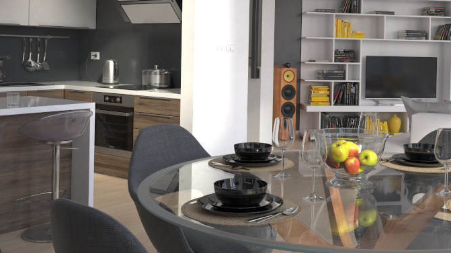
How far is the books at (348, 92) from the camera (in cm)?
860.4
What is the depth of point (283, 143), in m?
2.20
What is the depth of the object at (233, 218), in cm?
178.7
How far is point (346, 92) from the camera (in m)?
8.58
